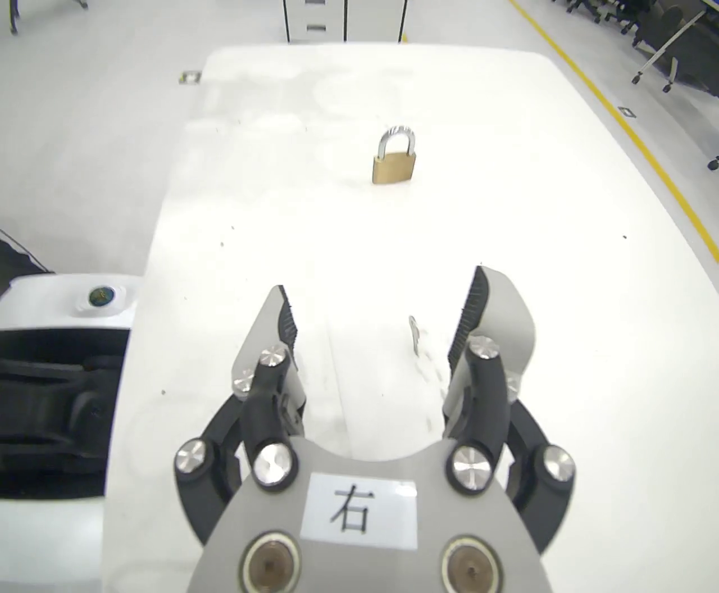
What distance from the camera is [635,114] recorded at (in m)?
1.842

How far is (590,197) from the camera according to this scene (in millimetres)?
312

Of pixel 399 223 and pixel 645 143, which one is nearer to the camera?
pixel 399 223

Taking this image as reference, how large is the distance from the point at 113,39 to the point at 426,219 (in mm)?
3510

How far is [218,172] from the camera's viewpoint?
30.9 cm

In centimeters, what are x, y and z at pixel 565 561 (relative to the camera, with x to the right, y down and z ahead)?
(13.3, 19.0, 15.9)

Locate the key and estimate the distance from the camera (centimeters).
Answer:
(414,333), 22.7 centimeters

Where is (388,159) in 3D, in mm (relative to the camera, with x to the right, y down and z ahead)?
(23, -127, 277)

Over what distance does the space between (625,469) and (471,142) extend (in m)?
0.367

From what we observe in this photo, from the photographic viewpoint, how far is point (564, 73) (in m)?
2.040

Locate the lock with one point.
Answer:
(394, 163)

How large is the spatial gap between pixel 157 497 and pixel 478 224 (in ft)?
1.188

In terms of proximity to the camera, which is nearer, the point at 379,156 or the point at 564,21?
the point at 379,156

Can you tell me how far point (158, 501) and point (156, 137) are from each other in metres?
1.947

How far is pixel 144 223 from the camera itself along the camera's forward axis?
3.924 feet

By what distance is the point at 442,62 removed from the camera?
0.441 m

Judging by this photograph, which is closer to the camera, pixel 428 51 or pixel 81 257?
pixel 428 51

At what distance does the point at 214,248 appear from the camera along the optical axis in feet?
0.860

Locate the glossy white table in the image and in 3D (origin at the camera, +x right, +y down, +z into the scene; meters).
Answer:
[253, 214], at (-0.121, -0.072, 0.282)

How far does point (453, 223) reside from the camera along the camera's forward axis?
0.284 meters
